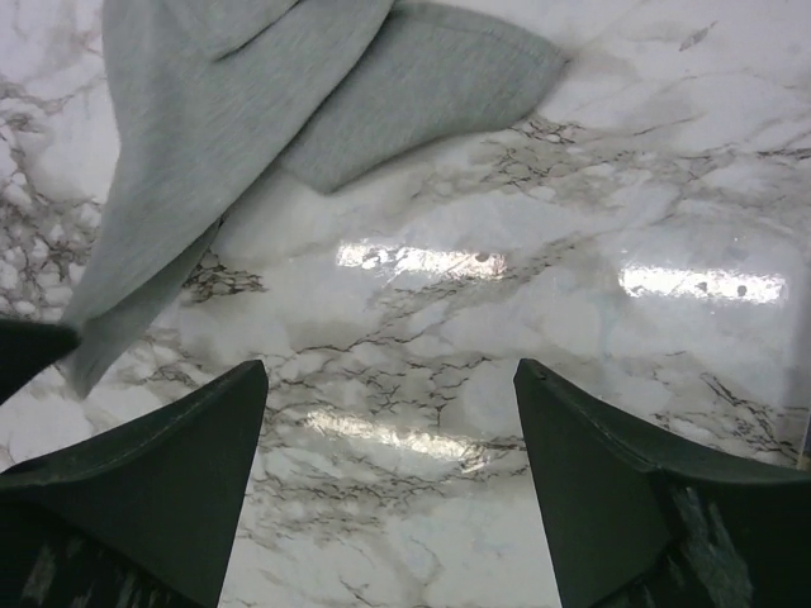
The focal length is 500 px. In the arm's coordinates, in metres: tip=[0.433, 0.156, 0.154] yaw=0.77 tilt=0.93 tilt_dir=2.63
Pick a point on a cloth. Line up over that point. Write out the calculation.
Cloth: at (218, 98)
Where the gripper would land: (484, 342)
Offset right in the image ~ -0.165 m
Offset up in the image ~ 0.154 m
Image right, in the arm's axes = (cos(yaw), sin(yaw)) = (cos(0.77), sin(0.77)) = (0.718, 0.696)
Image up, in the arm's axes = (-sin(yaw), cos(yaw)) = (-0.696, 0.718)
Move = offset right * image right + offset up * image up = -0.165 * (0.718, 0.696) + 0.154 * (-0.696, 0.718) = (-0.226, -0.004) m
Target = tip + move = (0.433, 0.156) + (-0.226, -0.004) = (0.207, 0.152) m
Distance to move = sqrt((-0.226)**2 + (-0.004)**2) = 0.226 m
Lined up before the move (within 0.02 m)? 0.226 >= 0.02, so no
